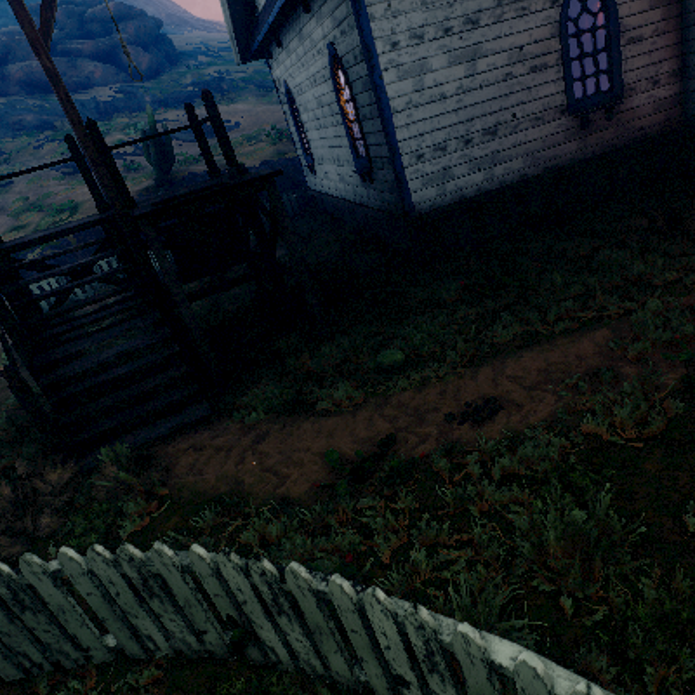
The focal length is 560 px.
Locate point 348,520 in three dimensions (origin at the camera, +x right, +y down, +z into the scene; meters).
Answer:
(0.03, 1.45, 4.53)

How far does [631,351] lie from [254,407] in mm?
4356

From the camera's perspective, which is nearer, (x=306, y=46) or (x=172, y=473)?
(x=172, y=473)

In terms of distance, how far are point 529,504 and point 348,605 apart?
1948mm

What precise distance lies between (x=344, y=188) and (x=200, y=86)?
1282 inches

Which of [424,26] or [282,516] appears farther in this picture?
[424,26]

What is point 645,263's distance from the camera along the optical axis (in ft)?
23.6

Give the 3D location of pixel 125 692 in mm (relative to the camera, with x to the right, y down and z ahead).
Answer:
(-1454, 2309, 3701)

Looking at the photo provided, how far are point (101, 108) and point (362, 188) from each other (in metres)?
33.0

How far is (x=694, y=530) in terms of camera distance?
125 inches

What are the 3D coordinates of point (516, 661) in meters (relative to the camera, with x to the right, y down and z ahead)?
(0.63, 1.17, 1.90)

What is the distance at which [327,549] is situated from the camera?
4.27 metres

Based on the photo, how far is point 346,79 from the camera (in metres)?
10.6

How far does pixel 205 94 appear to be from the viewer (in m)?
8.61

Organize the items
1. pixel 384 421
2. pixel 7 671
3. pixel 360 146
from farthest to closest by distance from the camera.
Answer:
pixel 360 146 > pixel 384 421 > pixel 7 671

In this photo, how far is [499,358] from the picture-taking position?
6316 mm

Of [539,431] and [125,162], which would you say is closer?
[539,431]

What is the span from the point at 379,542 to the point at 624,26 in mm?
10420

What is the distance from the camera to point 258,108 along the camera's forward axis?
117 ft

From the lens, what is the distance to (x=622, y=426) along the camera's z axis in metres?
4.46

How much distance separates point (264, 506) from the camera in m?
5.03

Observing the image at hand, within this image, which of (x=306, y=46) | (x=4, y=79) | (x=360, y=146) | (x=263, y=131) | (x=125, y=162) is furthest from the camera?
(x=4, y=79)

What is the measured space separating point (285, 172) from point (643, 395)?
826 inches
